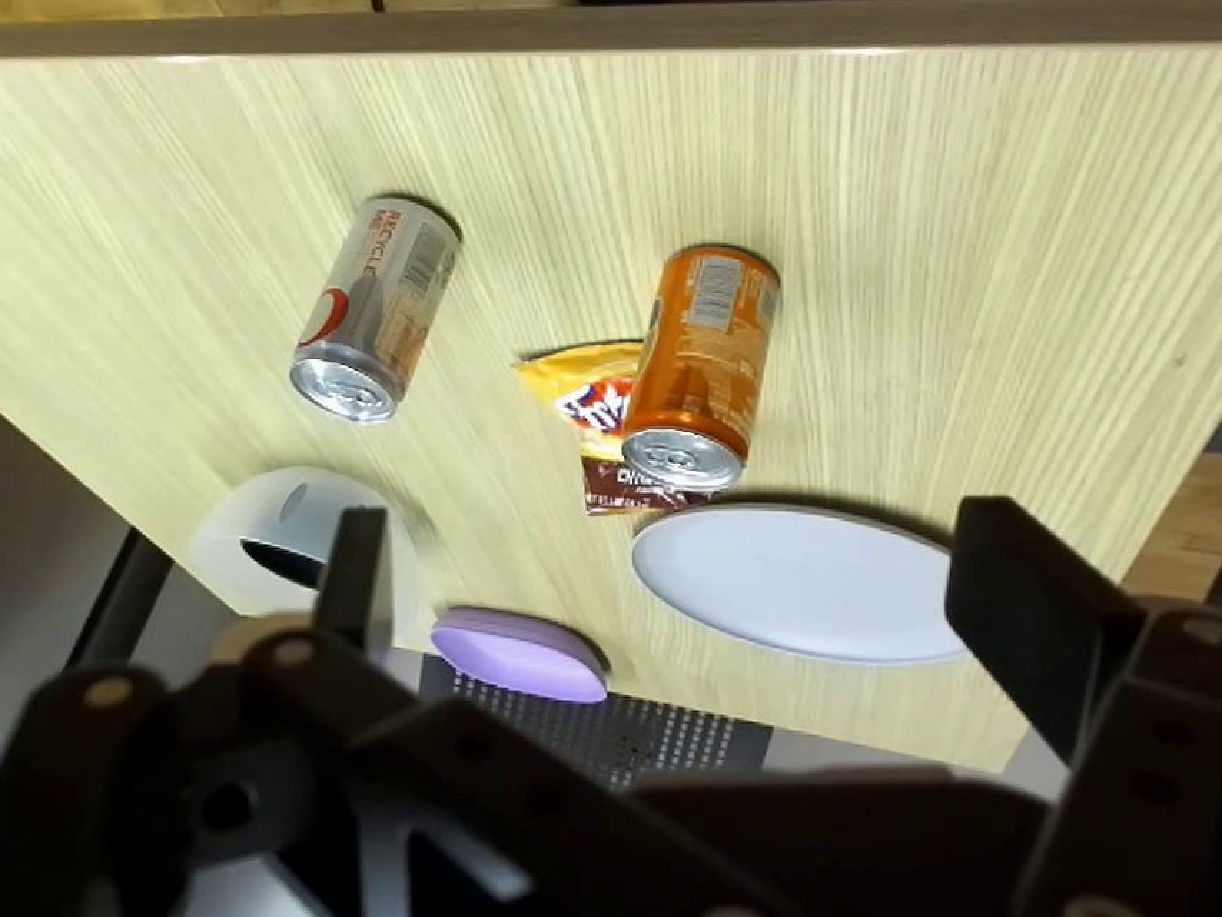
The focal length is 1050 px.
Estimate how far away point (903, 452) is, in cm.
56.8
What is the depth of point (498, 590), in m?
0.961
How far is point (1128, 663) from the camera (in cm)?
11.4
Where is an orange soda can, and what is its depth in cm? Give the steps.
Pixel: (690, 414)
Edges: (675, 486), (726, 248)
Apparent size = sqrt((726 - 675)^2 + (486 - 248)^2) = 243 px
Actual size: about 10.7 cm
Distance from the camera = focal length * actual size / apparent size = 1050 * 10.7 / 243 = 46.2 cm
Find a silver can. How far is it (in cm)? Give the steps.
Pixel: (379, 299)
Edges: (334, 413), (415, 202)
Apparent size = sqrt((415 - 334)^2 + (413 - 202)^2) = 226 px
Actual size: about 10.7 cm
Distance from the camera = focal length * actual size / apparent size = 1050 * 10.7 / 226 = 49.7 cm
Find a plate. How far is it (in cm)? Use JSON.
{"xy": [804, 578], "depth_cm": 74.1}
